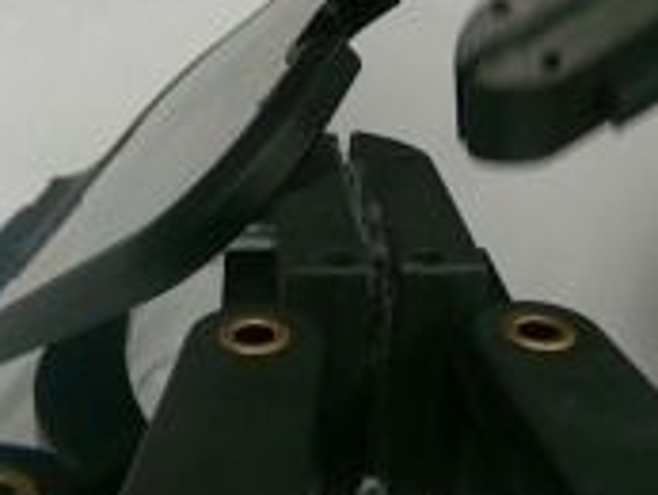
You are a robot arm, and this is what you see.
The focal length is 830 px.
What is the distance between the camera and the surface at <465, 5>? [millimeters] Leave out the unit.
373

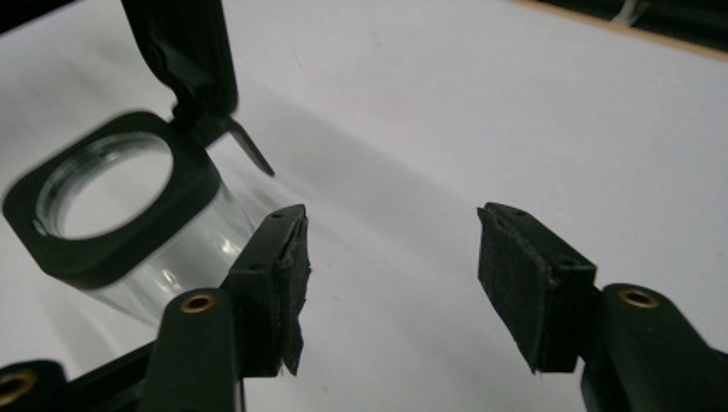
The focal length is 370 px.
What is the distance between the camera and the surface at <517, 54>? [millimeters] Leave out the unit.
310

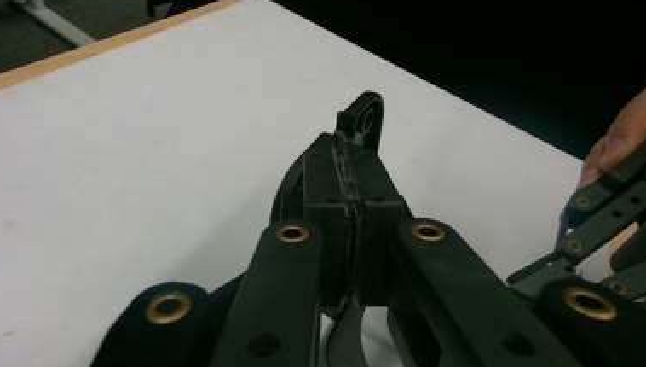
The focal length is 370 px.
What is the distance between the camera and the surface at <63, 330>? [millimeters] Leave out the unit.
195

